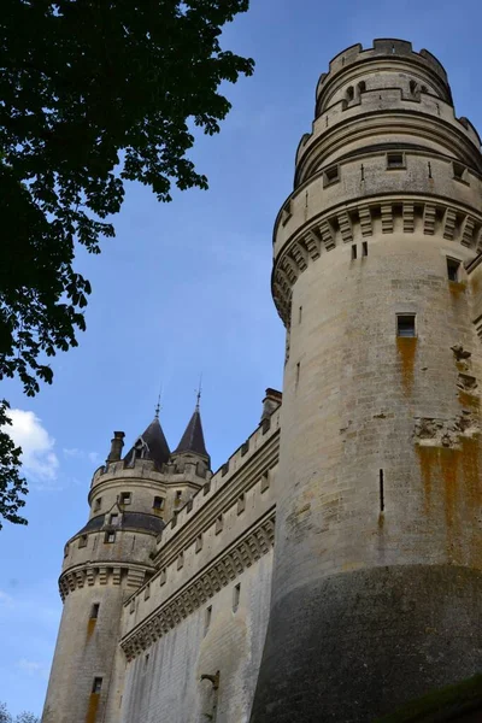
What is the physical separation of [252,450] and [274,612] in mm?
9263

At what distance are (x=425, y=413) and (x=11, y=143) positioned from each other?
8836 mm

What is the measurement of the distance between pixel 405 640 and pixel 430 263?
8047 millimetres

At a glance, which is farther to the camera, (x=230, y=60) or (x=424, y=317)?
(x=424, y=317)

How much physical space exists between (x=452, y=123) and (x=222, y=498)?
13.6 metres

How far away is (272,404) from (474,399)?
1336 centimetres

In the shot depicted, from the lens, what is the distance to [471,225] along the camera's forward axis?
1725cm

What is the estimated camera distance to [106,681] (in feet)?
98.0

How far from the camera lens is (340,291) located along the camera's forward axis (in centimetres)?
1683

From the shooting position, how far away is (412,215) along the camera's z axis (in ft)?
55.8

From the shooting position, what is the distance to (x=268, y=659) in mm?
13945

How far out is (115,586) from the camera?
3197 centimetres

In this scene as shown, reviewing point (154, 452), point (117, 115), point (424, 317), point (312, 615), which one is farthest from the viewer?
point (154, 452)

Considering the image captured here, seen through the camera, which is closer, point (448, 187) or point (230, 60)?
point (230, 60)

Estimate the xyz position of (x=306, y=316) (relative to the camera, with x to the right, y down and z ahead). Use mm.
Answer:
(1509, -1038, 17656)

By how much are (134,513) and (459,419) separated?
22.3 meters

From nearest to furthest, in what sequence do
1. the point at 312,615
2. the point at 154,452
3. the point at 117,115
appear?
the point at 117,115
the point at 312,615
the point at 154,452

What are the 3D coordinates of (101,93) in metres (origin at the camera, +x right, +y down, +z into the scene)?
(-1.68, -3.23, 9.26)

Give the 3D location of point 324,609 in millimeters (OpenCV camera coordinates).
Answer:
(1416, 4186, 12992)

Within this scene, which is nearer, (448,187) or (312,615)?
(312,615)

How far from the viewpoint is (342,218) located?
57.4 ft

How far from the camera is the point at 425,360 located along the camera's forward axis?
1510cm

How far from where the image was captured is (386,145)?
18.6 meters
